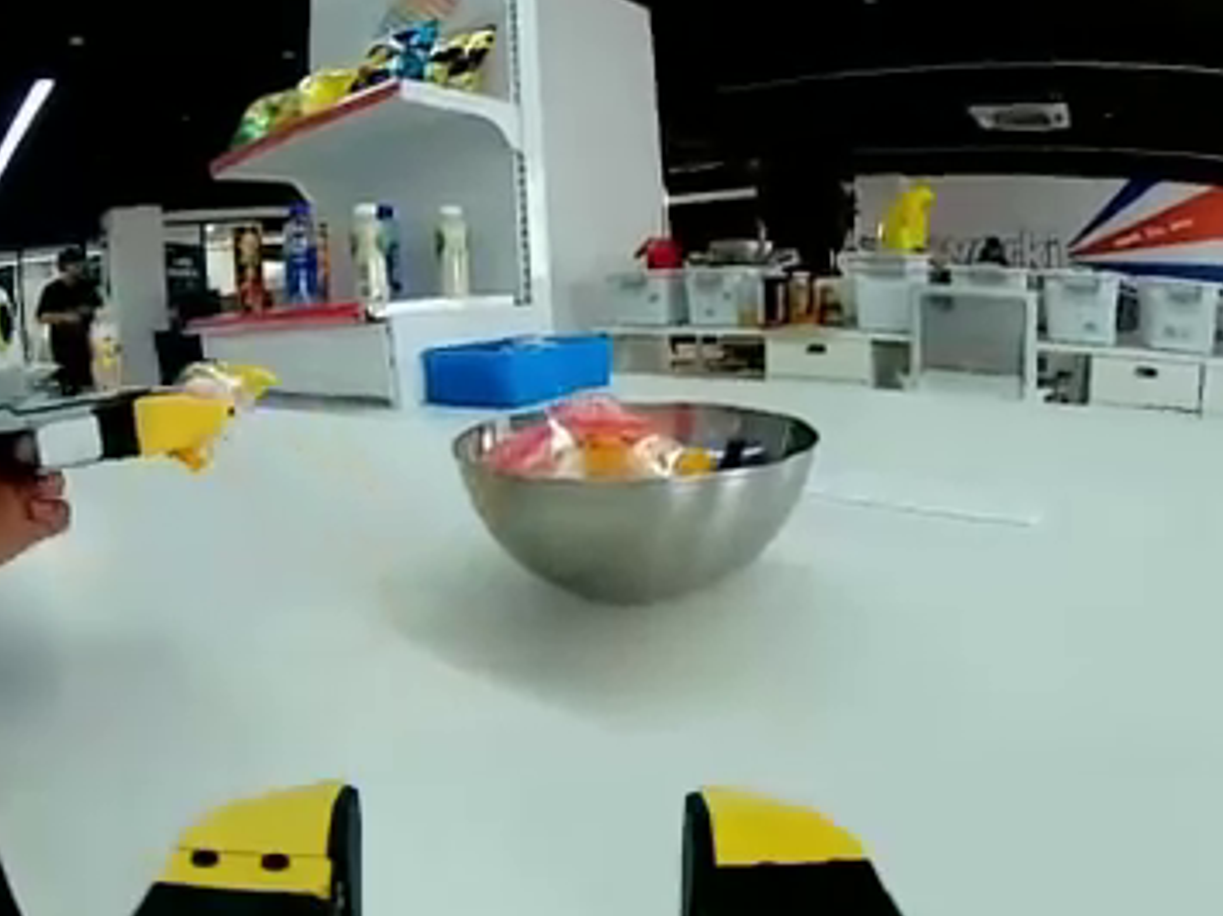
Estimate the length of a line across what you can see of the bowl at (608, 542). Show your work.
Actual size ≈ 15.6 cm
Edge pixels: (473, 502), (794, 502)
Size in pixels = 794 − 473 = 321 px
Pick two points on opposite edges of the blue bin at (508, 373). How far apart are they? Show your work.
Actual size ≈ 30.2 cm
Edge pixels: (425, 378), (607, 368)
Size in pixels = √((607 − 425)² + (378 − 368)²) = 182 px
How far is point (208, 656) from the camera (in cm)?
34.1
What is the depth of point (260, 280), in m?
1.49
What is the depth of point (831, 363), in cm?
238.8
